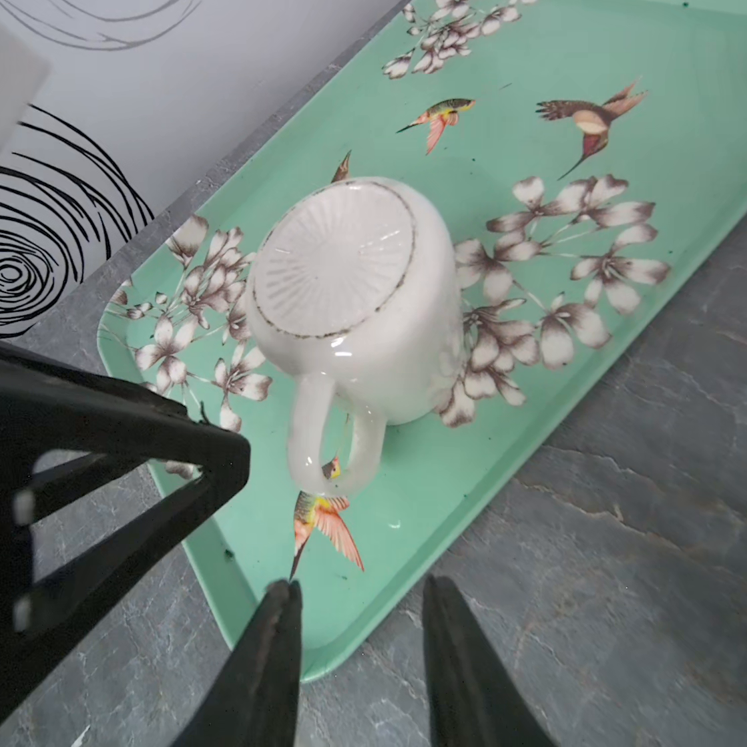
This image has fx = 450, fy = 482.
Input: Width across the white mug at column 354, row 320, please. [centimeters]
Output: 8.3 centimetres
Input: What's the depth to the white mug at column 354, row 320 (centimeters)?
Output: 17.2 centimetres
